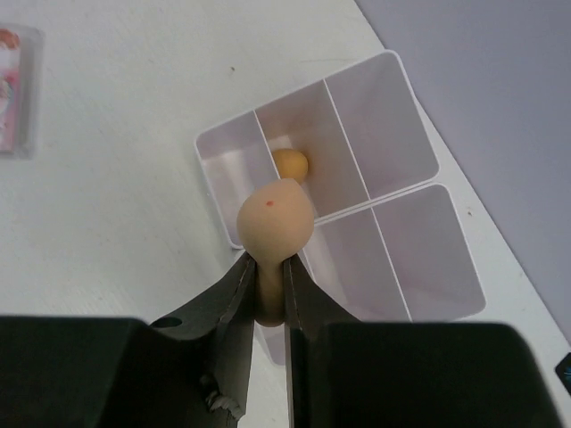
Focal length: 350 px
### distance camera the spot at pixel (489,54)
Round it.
Approx. 12 inches

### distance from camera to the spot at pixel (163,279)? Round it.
Approx. 12 inches

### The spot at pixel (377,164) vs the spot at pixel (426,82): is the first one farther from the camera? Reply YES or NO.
NO

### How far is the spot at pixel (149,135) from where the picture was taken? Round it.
Approx. 13 inches

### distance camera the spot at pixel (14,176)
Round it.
Approx. 12 inches

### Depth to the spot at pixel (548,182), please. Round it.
Approx. 13 inches

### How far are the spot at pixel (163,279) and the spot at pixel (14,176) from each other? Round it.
Approx. 6 inches

